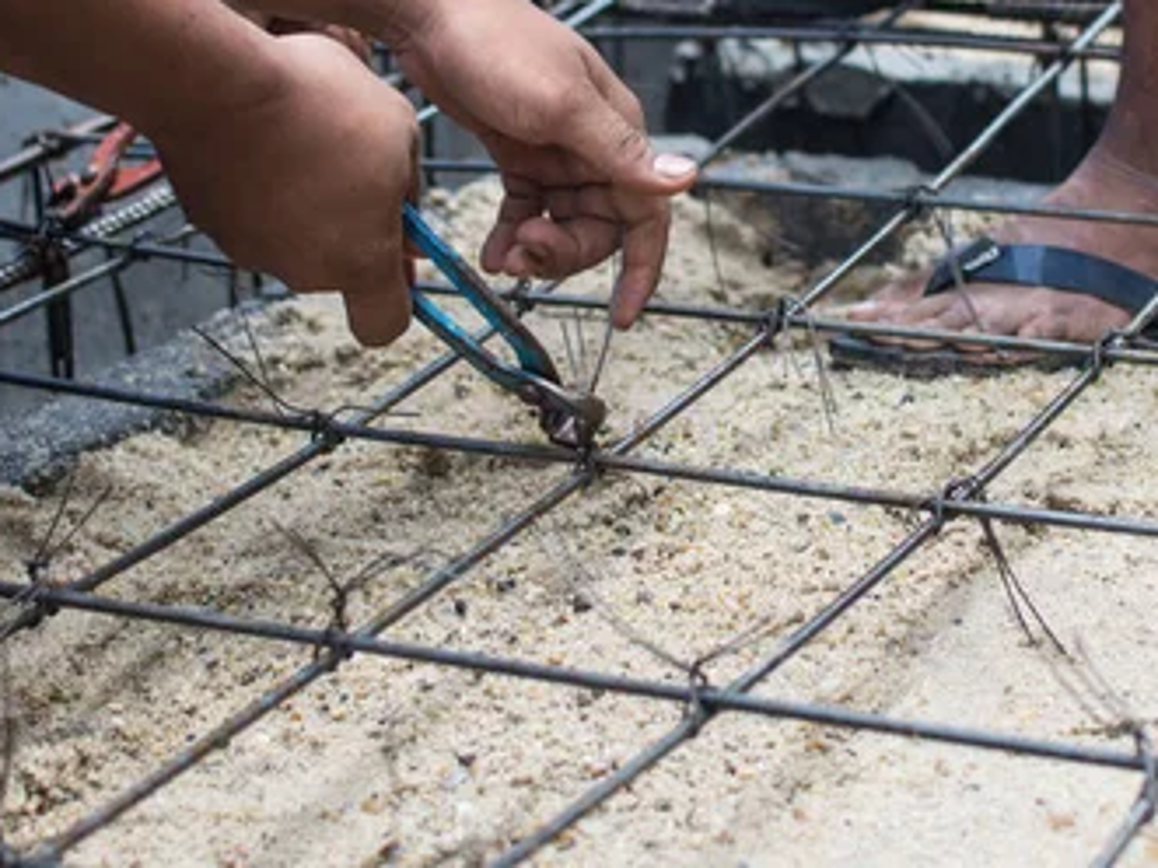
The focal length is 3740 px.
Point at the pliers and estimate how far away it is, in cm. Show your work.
Position in the image: (505, 330)
Edge pixels: (404, 204), (589, 449)
Apparent span = sqrt((589 - 404)^2 + (449 - 204)^2) = 307 px
True span: about 14.8 cm
Depth = focal length * true span / apparent span = 3740 * 14.8 / 307 = 180.3 cm
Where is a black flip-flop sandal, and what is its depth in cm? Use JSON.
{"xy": [1072, 281], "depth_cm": 198.7}
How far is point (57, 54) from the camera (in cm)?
154.4
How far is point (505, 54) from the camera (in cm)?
168.7
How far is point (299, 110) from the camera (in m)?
1.58
